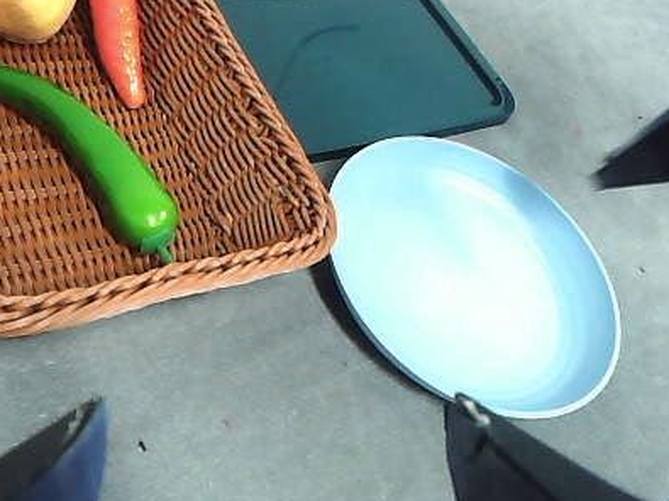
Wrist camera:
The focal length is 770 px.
Input: Is the wicker basket at (254, 217) less than 0.4 m from where the fingers end? Yes or no?
Output: Yes.
Input: What advance is still needed to bring the fingertips level with the pepper at (110, 168)? Report lengths in m. Answer in a sentence.
Output: Counting only the direction the gripper points, the pepper at (110, 168) is ahead of the jaw tips by 0.250 m.
Input: What side-to-side motion aligns the claw with the pepper at (110, 168)? Report lengths in m. Answer in a sentence.
Output: The left/right gap between the gripper fingers and the pepper at (110, 168) measures 0.081 m to the left.
